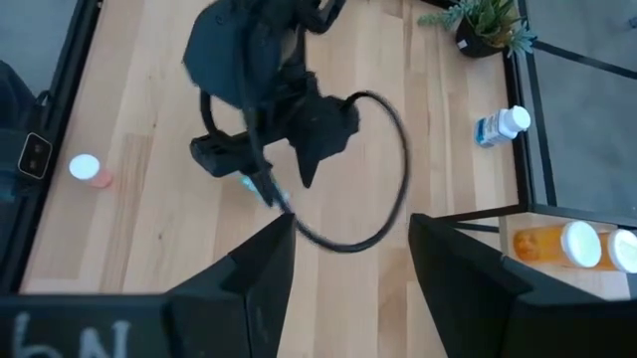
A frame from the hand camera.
1. Suppose a check flags an error unless the pinkish bottle at (87,170) sits right of the gripper from the camera's view. Would the check pass?
no
2. If a laser pointer's dot moved from the white cap at (580,239) to the pinkish bottle at (87,170) on a screen displaying this picture, would it travel left or right?
left
3. If the wrist turned the camera toward the white cap at (580,239), would it be turning right or left?
right
